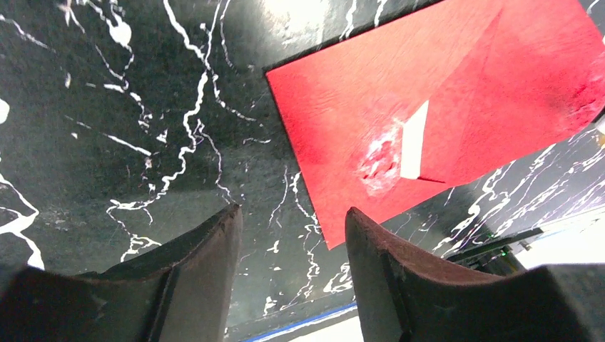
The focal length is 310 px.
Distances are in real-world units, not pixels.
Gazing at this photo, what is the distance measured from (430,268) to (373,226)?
3.9 centimetres

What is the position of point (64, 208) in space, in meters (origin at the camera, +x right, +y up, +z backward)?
(-0.101, -0.015, -0.132)

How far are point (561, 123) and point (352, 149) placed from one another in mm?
130

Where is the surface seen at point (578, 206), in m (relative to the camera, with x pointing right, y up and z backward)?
(0.430, -0.049, -0.464)

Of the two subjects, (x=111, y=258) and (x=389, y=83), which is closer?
(x=389, y=83)

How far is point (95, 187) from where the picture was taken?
0.427 feet

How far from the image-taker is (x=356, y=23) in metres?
0.119

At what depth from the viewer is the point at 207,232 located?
106 mm

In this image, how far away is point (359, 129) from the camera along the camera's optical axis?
0.516ft

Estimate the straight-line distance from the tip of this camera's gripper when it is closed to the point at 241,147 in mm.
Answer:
38

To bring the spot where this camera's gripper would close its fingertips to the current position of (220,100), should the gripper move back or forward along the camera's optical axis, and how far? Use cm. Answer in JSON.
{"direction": "back", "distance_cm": 2.7}

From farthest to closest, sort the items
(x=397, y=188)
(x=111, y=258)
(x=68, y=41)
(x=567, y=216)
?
(x=567, y=216), (x=397, y=188), (x=111, y=258), (x=68, y=41)

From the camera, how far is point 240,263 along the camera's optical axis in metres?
0.220

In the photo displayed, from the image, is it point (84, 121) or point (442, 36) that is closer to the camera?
point (84, 121)

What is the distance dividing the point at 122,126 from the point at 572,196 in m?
0.530

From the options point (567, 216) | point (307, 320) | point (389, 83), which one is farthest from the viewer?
point (567, 216)

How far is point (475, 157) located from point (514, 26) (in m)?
0.097

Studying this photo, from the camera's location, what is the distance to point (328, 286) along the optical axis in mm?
320

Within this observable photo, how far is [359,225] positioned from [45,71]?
0.115 m

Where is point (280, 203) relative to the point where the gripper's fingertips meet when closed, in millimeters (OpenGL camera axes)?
(-7, 0, -36)

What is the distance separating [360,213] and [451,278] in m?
0.067

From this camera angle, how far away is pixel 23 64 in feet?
0.296

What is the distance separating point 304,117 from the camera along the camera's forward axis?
0.140 meters

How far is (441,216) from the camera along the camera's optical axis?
0.962 feet

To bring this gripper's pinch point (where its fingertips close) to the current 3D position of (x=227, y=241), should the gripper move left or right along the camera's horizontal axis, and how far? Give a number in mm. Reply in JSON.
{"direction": "left", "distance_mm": 25}

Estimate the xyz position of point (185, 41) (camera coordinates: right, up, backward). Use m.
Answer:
(-0.037, 0.044, -0.102)

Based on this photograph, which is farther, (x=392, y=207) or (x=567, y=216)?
(x=567, y=216)
